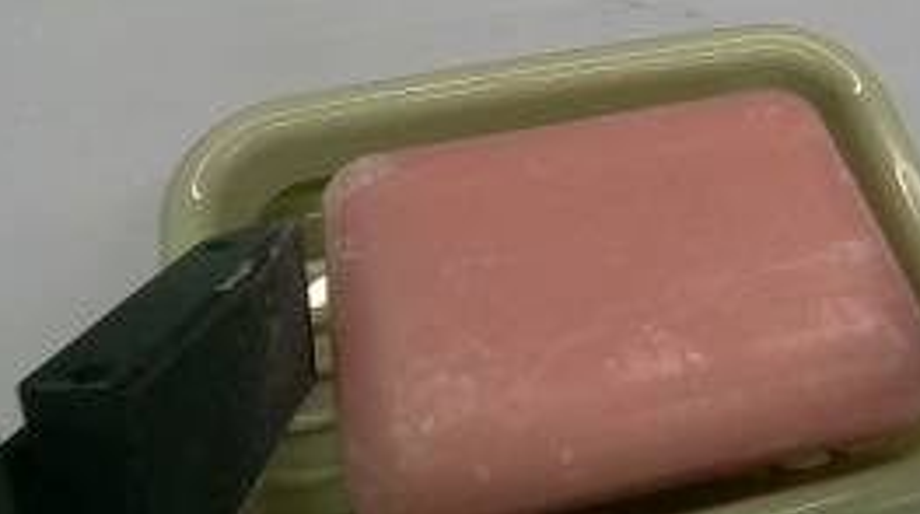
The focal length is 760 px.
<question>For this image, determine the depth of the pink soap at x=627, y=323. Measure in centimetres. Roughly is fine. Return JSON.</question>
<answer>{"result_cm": 10}</answer>
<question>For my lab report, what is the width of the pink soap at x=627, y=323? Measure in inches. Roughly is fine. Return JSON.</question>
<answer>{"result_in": 2}</answer>
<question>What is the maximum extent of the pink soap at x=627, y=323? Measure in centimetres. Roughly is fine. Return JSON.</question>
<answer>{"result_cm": 8}</answer>
